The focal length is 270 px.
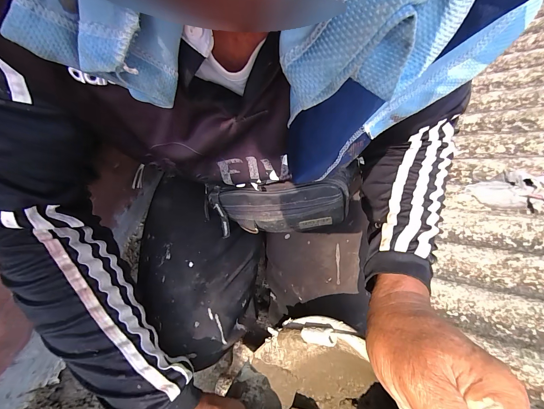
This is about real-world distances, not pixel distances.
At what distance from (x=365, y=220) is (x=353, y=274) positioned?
0.296 feet

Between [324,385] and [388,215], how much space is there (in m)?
0.245

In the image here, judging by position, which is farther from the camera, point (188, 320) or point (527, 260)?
point (527, 260)

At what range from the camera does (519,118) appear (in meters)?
0.619

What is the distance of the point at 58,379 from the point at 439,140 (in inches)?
29.43

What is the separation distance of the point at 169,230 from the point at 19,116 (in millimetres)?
214

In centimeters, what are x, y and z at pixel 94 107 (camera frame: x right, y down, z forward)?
(-13.0, -7.2, 20.0)

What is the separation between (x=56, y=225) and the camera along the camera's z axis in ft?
0.825

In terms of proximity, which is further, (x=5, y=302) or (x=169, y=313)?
(x=5, y=302)

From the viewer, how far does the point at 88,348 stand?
0.826 feet

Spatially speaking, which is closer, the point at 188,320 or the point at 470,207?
the point at 188,320

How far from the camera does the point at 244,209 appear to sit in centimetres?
36.0

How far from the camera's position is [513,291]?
0.442 meters

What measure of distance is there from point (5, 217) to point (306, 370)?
0.358 m

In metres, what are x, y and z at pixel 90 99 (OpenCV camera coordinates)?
(-0.130, -0.075, 0.194)

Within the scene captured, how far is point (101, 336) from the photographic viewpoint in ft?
0.835

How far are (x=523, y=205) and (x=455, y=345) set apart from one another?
0.497 m

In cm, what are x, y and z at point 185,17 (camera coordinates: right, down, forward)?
(-4.9, -10.7, 15.6)

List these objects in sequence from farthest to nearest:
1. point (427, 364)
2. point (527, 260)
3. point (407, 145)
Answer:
point (527, 260) → point (407, 145) → point (427, 364)

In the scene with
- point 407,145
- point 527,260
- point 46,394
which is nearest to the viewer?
point 407,145

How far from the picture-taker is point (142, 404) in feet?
0.814

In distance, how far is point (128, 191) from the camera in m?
0.505

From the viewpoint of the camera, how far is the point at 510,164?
1.841 feet
